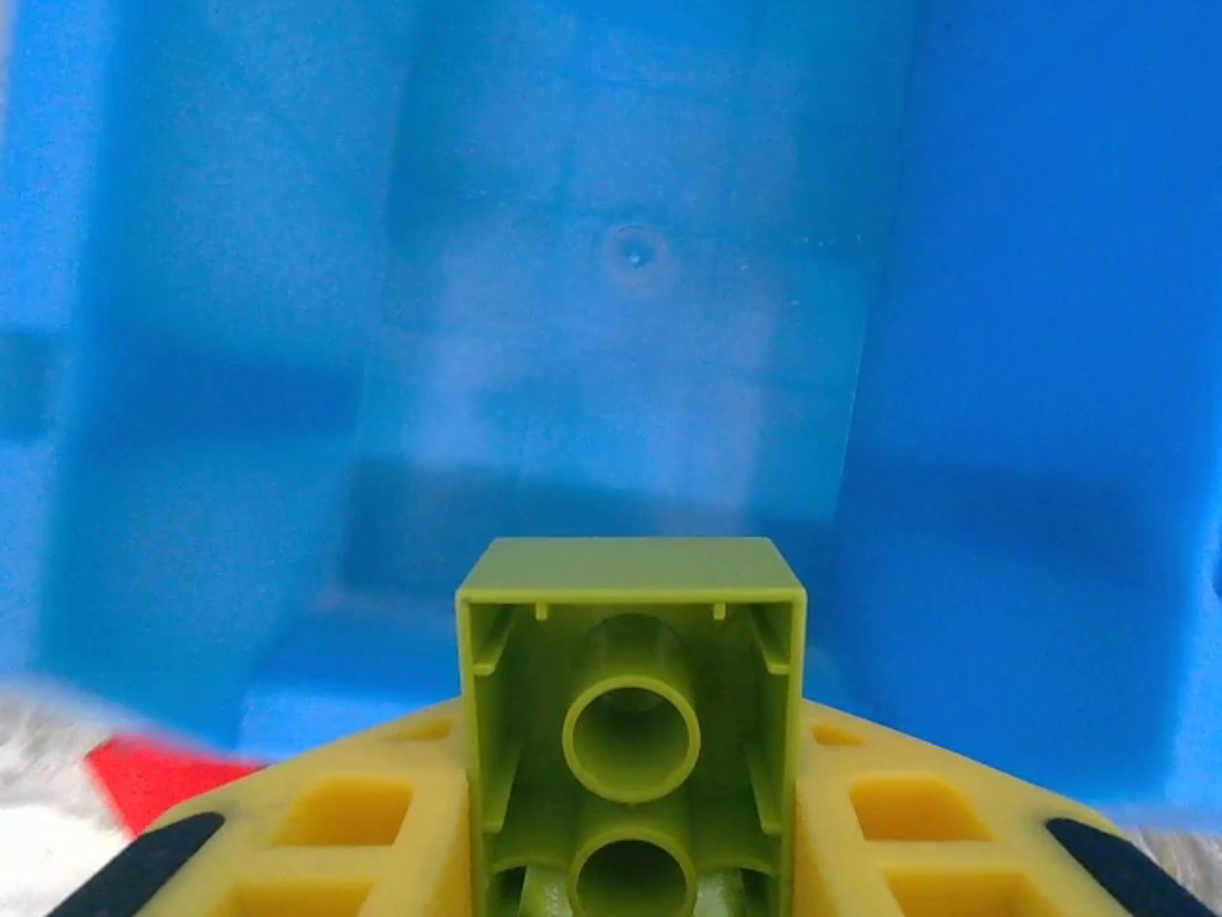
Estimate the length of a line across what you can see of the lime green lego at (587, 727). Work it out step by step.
Real size ≈ 3.0 cm
Endpoints: (470, 727), (797, 727)
Size in pixels = 797 − 470 = 327 px
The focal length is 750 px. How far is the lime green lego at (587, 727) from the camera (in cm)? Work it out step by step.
Distance = focal length × real size / size in pixels = 750 × 3.0 / 327 = 6.9 cm
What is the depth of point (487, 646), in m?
0.071
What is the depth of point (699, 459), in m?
0.194
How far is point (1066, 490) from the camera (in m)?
0.117
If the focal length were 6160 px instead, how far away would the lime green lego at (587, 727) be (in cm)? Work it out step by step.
Distance = focal length × real size / size in pixels = 6160 × 3.0 / 327 = 56.5 cm
